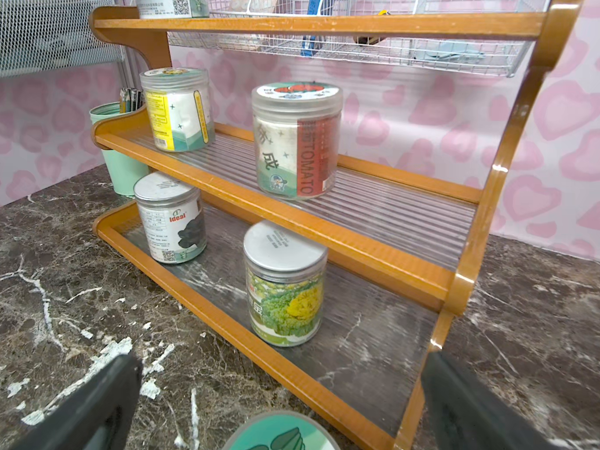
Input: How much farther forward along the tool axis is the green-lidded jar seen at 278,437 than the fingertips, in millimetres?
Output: 42 mm
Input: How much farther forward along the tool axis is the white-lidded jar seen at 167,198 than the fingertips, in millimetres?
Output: 271 mm
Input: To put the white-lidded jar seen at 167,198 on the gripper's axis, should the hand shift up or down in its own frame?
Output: down
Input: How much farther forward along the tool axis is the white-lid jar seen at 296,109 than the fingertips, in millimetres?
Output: 186 mm
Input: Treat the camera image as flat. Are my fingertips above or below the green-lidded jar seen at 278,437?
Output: above
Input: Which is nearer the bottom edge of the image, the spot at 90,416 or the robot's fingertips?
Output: the spot at 90,416
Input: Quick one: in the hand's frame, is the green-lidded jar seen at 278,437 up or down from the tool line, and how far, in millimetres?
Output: down: 117 mm
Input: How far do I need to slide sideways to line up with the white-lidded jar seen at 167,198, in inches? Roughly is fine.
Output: left: 6 in
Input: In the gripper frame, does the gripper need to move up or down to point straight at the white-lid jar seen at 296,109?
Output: up
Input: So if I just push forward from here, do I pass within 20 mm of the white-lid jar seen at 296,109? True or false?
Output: false
